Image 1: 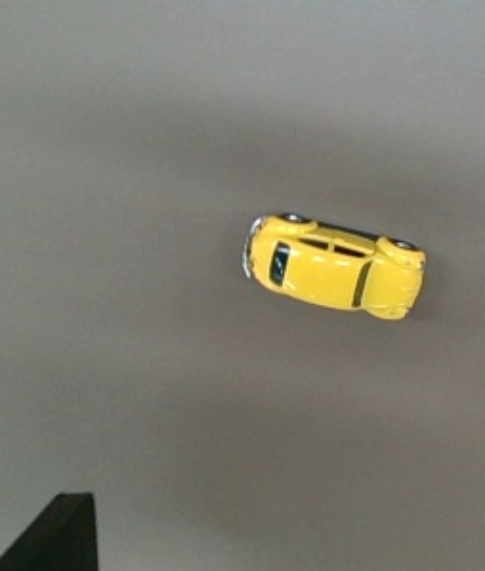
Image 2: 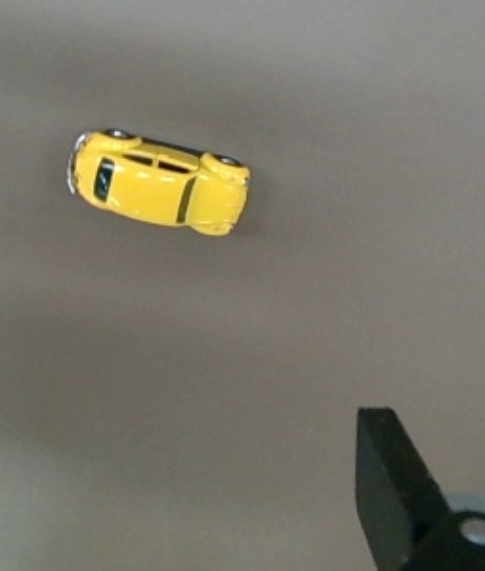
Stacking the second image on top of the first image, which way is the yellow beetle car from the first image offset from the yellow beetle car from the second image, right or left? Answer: right
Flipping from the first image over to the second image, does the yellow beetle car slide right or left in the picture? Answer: left
